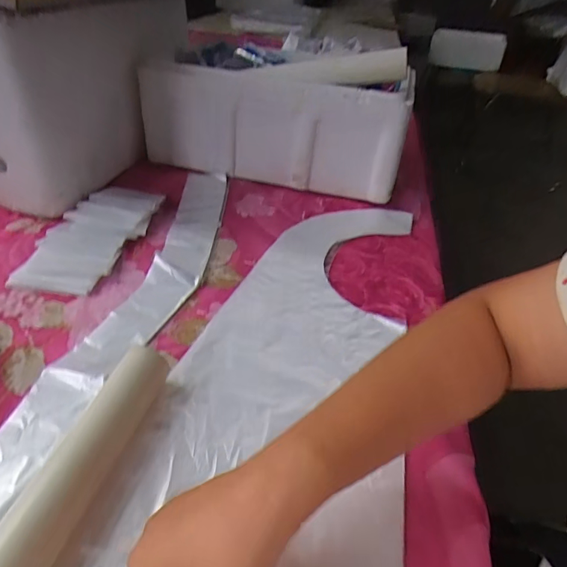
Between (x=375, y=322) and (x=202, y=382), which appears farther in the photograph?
(x=375, y=322)

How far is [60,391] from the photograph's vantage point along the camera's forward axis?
0.366m

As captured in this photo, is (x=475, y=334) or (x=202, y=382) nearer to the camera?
(x=475, y=334)

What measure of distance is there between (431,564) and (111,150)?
61.8cm

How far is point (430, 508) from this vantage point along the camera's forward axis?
0.319 m

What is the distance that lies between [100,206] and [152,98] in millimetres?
193

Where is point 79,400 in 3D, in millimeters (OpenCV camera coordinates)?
(-165, 95, 362)

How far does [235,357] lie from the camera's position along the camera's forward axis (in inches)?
16.13

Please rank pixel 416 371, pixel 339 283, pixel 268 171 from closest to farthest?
pixel 416 371, pixel 339 283, pixel 268 171

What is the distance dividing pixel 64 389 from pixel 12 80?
0.338 metres

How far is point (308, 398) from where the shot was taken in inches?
15.20

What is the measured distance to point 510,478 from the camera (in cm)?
56.2

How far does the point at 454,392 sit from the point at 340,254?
29.8 cm

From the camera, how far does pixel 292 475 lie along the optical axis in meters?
0.225

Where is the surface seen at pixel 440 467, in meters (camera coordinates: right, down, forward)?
(0.122, 0.142, 0.345)

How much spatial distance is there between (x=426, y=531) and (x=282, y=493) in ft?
0.478

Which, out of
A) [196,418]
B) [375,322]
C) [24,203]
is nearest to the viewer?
[196,418]

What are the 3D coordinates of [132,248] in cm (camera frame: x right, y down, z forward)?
(-18.0, -4.1, 53.1)

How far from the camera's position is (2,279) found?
1.565 feet

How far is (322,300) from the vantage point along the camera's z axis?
483mm

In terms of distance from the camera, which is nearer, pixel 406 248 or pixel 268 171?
pixel 406 248

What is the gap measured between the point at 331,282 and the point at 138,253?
0.230 metres

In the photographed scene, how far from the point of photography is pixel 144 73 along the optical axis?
611 millimetres
